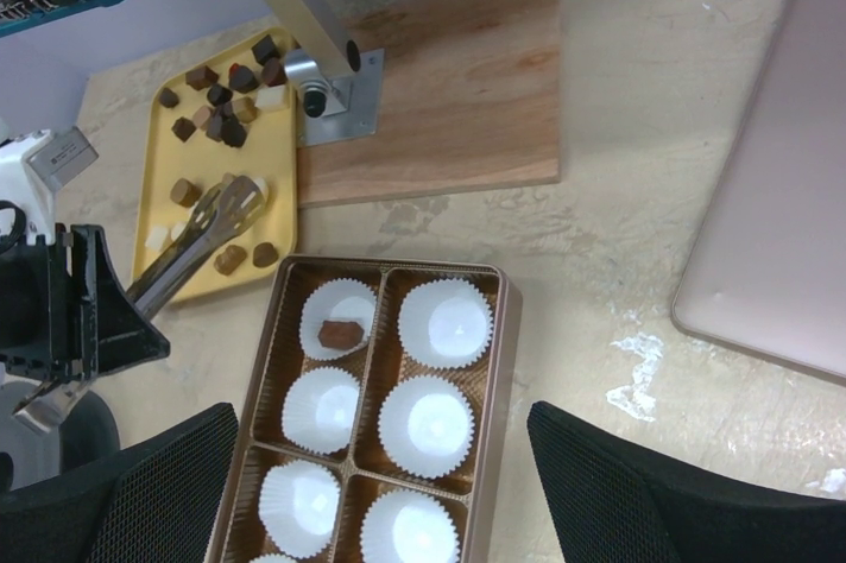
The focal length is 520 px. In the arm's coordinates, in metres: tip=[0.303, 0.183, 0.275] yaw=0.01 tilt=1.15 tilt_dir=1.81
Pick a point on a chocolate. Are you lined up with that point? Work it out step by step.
Chocolate: at (341, 334)
Spot straight below the gripper: (549, 450)
Gap right in the picture ≈ -0.158 m
Gap up in the picture ≈ 0.100 m
Picture right, in the arm's axes = (cos(yaw), sin(yaw)) = (cos(0.01), sin(0.01)) = (1.000, 0.010)
Picture up, in the arm's axes = (-sin(yaw), cos(yaw)) = (-0.010, 1.000)
Move = gap right * picture right + gap up * picture up = -0.158 * (1.000, 0.010) + 0.100 * (-0.010, 1.000) = (-0.159, 0.098) m
Goal = tip + move = (0.303, 0.183) + (-0.159, 0.098) = (0.144, 0.281) m
Distance to move = sqrt((-0.159)^2 + 0.098^2) = 0.187 m
Lined up (within 0.02 m)? 0.187 >= 0.02, so no
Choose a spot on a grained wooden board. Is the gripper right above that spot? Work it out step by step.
Grained wooden board: at (467, 138)
Spot straight below the gripper: (549, 450)
Gap right in the picture ≈ -0.037 m
Gap up in the picture ≈ 0.264 m
Picture right, in the arm's axes = (cos(yaw), sin(yaw)) = (cos(0.01), sin(0.01)) = (1.000, 0.010)
Picture up, in the arm's axes = (-sin(yaw), cos(yaw)) = (-0.010, 1.000)
Move = gap right * picture right + gap up * picture up = -0.037 * (1.000, 0.010) + 0.264 * (-0.010, 1.000) = (-0.040, 0.264) m
Goal = tip + move = (0.303, 0.183) + (-0.040, 0.264) = (0.263, 0.447) m
Distance to move = sqrt((-0.040)^2 + 0.264^2) = 0.267 m
Lined up (within 0.02 m)? 0.267 >= 0.02, so no
